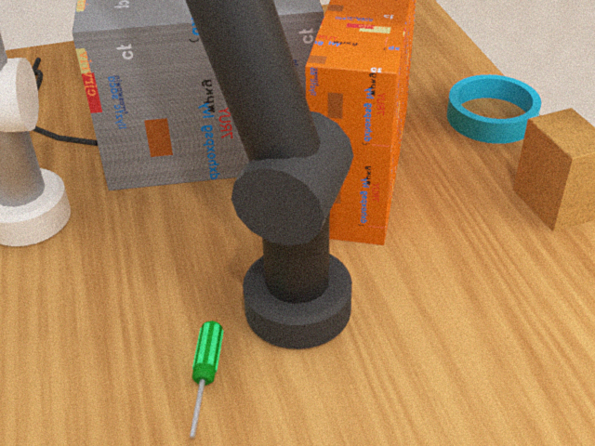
(1) the depth at the box seen at <363, 104>, in centimetres?
Solution: 58.2 cm.
(2) Calculate the distance from the screwdriver seen at <205, 362> to the box seen at <363, 104>. Measure in centimetres.
Solution: 22.2 cm.
(3) Is the distance from the camera to the surface at <468, 90> smaller than the distance from the camera to the screwdriver seen at <205, 362>? Return a boolean.
Solution: False
(4) Report the point-to-point distance between the surface at <468, 90> and the surface at <416, 29>. Measure in centimetres.
Solution: 16.9 cm.
(5) Which is nearer in depth, the surface at <416, 29> or the surface at <568, 439>?
Solution: The surface at <568, 439>.
